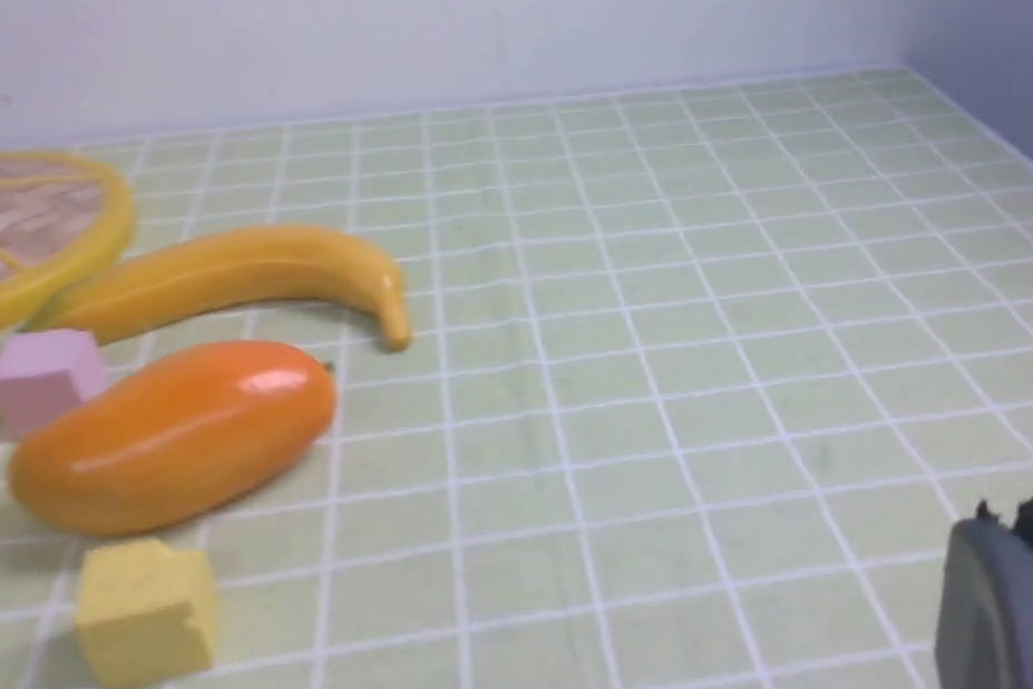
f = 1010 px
> Treating the image as a 2D array with row 0 at the bottom, is the yellow foam cube seen at x=145, y=619 in a lower-numbered row than the glossy orange mango?
Yes
> Scanning this photo from bottom to top, which of the glossy orange mango or the yellow foam cube seen at x=145, y=619 do you reach last?
The glossy orange mango
> On which side should I place a label so it sits over the glossy orange mango, right or left?
Left
